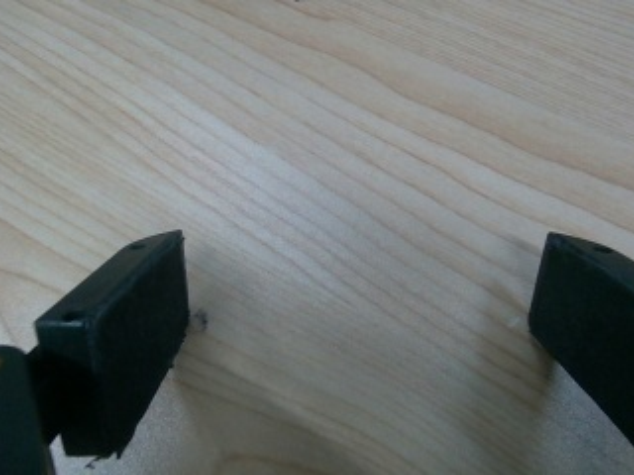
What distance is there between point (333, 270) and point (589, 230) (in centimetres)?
6.8

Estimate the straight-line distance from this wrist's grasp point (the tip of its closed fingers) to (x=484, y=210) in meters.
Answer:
0.039

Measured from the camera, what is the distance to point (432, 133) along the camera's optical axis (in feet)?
0.418

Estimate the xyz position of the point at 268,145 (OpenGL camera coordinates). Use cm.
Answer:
(-1.4, 2.7, -12.6)

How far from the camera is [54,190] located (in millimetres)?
119

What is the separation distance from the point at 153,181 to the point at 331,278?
2.26 inches

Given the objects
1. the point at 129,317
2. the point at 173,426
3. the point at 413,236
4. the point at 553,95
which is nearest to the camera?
the point at 129,317

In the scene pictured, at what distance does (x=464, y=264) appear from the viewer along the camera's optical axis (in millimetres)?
108

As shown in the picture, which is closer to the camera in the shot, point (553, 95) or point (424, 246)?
point (424, 246)

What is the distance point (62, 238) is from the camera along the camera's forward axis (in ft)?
0.367

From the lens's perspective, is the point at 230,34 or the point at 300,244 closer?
the point at 300,244

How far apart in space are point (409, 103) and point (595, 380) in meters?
0.091

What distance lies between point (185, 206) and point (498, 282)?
0.083m

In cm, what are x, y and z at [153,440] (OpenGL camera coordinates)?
(-3.4, -4.3, -9.0)

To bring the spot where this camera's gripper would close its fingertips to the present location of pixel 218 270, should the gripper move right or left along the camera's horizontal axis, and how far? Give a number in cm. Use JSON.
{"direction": "left", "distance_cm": 3.3}

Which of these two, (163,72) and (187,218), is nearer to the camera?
(187,218)

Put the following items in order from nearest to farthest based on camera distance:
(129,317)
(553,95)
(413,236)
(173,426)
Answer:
(129,317) < (173,426) < (413,236) < (553,95)

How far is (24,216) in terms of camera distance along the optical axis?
115 millimetres

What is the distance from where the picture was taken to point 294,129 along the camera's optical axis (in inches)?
5.06

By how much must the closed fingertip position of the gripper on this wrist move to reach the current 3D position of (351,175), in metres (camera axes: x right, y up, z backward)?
(0.001, 0.024, -0.008)

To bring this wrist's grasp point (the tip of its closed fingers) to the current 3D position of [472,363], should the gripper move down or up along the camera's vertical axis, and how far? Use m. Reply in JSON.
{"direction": "down", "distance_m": 0.022}

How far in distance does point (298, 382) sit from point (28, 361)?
0.173 ft

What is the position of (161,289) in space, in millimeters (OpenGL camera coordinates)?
(-28, -10, -78)

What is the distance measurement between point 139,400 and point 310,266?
50 millimetres

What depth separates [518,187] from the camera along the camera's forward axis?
0.389 feet

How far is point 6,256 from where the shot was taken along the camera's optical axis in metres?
0.110

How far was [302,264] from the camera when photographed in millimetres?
108
